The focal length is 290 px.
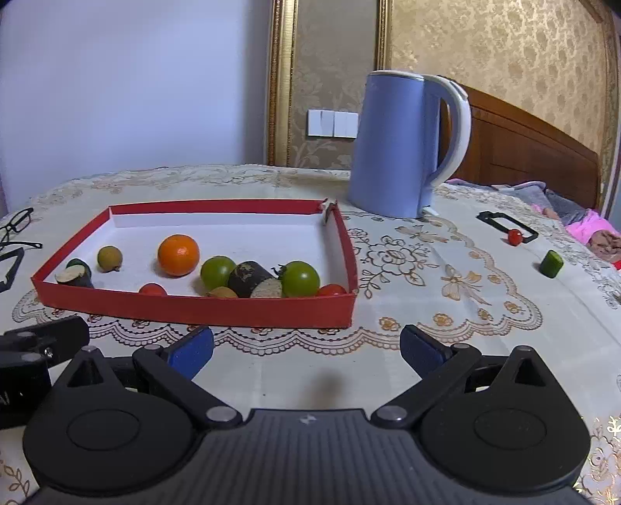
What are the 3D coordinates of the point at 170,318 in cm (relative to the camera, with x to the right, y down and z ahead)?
(-10.8, 4.7, 20.8)

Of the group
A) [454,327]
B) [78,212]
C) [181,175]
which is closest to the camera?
[454,327]

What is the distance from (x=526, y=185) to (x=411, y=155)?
1.09 m

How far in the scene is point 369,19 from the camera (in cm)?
71.1

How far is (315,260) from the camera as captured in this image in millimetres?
305

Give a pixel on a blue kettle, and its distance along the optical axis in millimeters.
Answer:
[404, 146], 386 millimeters

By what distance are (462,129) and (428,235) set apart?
0.16 meters

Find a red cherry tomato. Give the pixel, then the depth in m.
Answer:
(514, 237), 0.376 m

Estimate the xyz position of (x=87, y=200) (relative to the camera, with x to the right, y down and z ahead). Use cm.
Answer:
(-45.3, -12.1, 46.3)

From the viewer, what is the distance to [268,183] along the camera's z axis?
0.55m

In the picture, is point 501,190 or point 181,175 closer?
point 181,175

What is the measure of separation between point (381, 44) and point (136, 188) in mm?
865

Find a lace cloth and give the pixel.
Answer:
[446,280]

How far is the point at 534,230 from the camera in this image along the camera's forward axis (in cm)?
43.5

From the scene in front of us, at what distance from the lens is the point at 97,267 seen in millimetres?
266

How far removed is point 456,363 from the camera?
7.6 cm

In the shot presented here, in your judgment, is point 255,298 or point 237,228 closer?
point 255,298

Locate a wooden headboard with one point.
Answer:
[524, 152]

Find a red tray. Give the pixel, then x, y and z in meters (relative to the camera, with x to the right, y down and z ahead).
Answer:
(194, 309), at (-0.084, 0.037, 0.202)

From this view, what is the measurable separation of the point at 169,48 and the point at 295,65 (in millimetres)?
442

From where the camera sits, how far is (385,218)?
17.05 inches

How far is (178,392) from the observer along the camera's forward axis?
0.206ft
